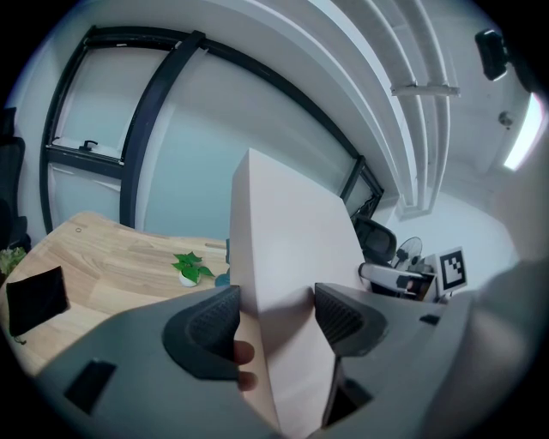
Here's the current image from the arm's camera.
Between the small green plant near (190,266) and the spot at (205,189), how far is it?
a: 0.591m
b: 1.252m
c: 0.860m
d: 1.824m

a

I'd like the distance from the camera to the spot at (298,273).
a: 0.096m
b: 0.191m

a

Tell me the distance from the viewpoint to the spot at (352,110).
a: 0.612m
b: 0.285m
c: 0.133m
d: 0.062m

a

